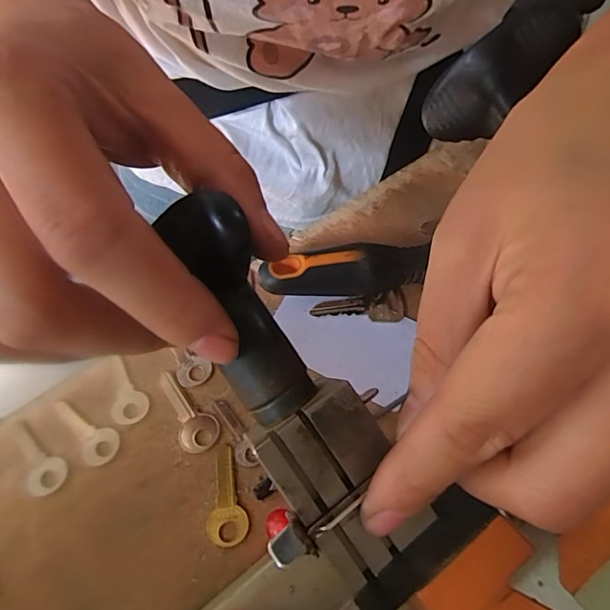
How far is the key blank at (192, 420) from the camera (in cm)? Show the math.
Edge pixels: (168, 371), (195, 454)
Physical size ≈ 4.6 cm
Size in the image = √((195 − 168)² + (454 − 371)²) = 87 px
Focal length ≈ 460 px
Depth = focal length × physical size / size in the image = 460 × 4.6 / 87 = 24.3 cm
